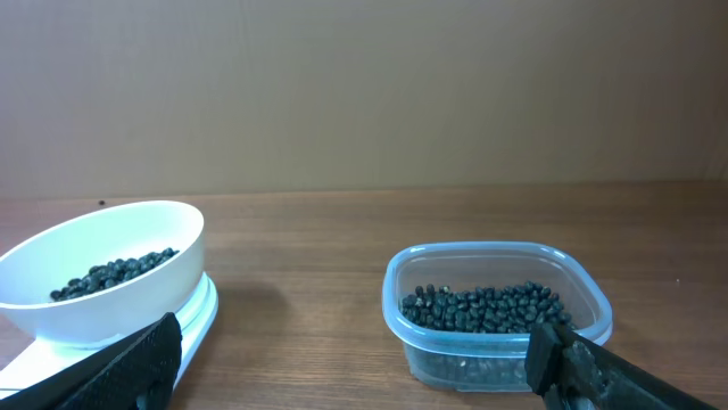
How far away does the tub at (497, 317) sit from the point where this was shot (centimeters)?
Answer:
about 31.6 cm
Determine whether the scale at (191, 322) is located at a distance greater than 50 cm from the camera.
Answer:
no
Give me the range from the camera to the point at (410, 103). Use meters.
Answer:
about 0.568 m
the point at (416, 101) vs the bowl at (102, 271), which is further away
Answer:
the point at (416, 101)
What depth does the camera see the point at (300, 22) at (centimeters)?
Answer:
about 52.9 cm
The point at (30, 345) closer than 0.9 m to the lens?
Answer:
yes
